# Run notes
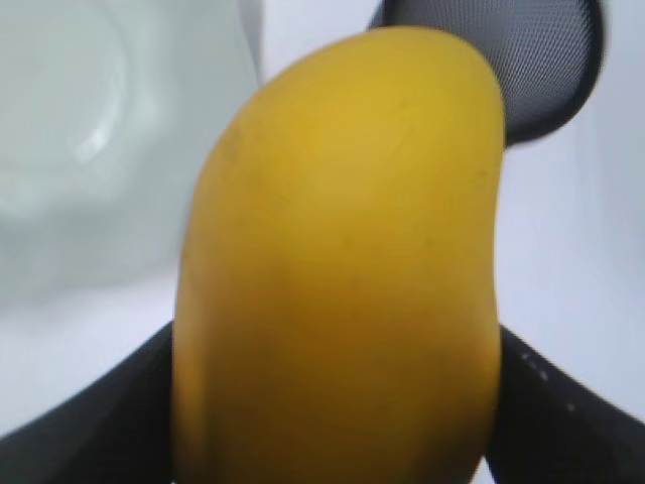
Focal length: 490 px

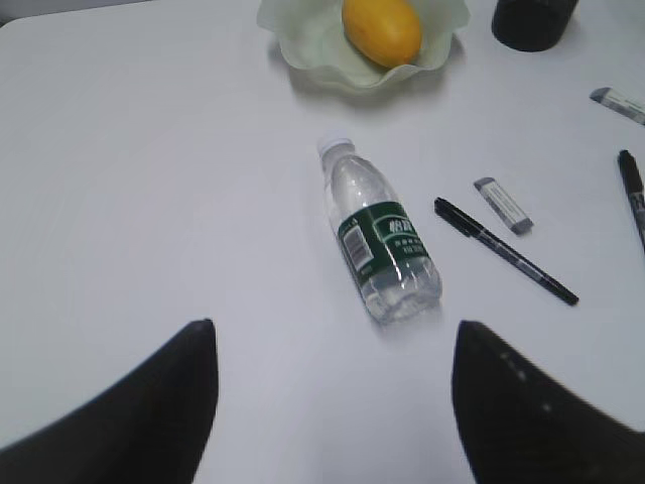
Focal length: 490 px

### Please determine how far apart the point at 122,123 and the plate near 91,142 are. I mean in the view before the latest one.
16 millimetres

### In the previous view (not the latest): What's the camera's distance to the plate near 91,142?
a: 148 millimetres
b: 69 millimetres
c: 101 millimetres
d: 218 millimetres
d

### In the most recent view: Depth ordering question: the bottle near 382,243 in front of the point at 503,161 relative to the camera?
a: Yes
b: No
a

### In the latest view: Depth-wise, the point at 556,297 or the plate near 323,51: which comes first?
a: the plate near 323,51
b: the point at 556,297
b

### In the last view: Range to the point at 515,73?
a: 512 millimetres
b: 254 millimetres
a

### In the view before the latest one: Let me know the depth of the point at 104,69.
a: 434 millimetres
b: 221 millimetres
b

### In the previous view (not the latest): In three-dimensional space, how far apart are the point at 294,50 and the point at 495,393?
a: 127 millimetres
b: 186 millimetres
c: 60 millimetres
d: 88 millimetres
b

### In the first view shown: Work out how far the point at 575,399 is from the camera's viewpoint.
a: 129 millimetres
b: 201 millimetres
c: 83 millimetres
c

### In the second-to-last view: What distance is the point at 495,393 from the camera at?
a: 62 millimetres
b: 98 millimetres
b

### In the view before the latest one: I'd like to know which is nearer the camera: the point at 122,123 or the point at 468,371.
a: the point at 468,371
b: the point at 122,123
a

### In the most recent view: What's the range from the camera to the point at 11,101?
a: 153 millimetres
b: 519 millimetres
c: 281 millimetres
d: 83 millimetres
b

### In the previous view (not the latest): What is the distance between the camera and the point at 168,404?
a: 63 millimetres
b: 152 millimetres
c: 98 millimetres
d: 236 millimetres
c

